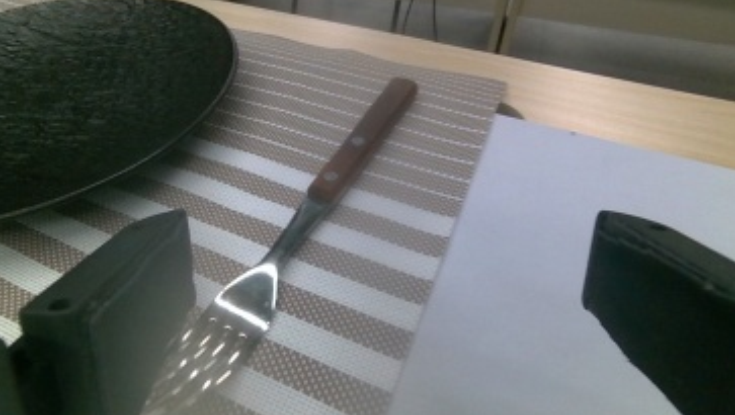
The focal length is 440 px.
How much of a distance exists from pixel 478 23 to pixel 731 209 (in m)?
1.27

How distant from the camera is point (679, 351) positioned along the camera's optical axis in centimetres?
7.5

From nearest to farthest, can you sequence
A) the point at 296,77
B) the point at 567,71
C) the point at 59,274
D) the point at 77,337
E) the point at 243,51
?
the point at 77,337 → the point at 59,274 → the point at 296,77 → the point at 243,51 → the point at 567,71

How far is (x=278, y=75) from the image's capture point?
0.859ft

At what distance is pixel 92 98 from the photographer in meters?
0.23

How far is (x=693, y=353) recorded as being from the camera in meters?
0.07

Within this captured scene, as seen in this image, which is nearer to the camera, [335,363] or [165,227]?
[165,227]

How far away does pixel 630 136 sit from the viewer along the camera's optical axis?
254 mm

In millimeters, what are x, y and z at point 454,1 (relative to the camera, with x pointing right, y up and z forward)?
(248, 593, 1261)

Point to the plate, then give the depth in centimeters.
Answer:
(51, 90), 24.0 centimeters

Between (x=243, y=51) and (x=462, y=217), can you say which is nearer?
(x=462, y=217)

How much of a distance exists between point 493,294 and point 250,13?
31.4cm

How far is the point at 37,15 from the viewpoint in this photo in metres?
0.28

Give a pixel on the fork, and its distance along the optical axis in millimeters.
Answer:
[324,191], 188 millimeters

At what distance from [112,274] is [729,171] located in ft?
0.83

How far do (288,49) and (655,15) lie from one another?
1.22 metres

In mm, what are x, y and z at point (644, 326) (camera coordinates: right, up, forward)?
(49, -21, 81)

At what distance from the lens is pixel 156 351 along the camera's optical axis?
7.5 centimetres

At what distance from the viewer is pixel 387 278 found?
6.60 inches
